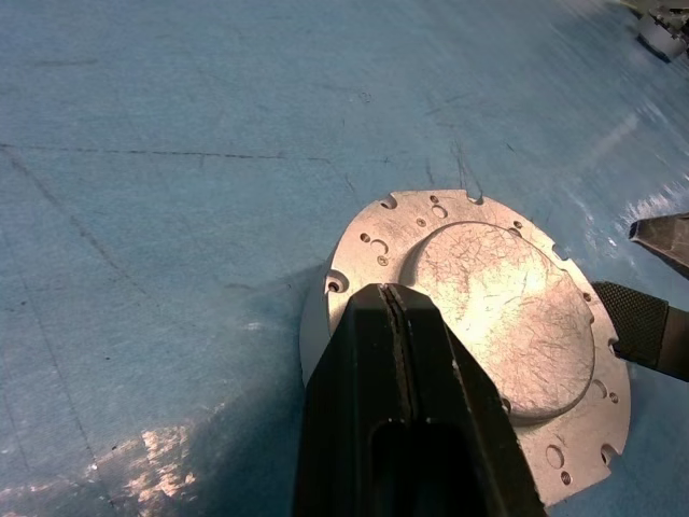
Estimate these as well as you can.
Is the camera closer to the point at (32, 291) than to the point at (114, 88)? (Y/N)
Y
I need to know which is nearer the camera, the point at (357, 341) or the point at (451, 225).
the point at (357, 341)
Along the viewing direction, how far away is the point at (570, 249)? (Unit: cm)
23.6 cm
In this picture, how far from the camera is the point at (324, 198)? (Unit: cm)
17.0 cm
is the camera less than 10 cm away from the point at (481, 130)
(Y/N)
N
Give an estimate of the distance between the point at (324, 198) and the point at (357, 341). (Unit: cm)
10.6 cm
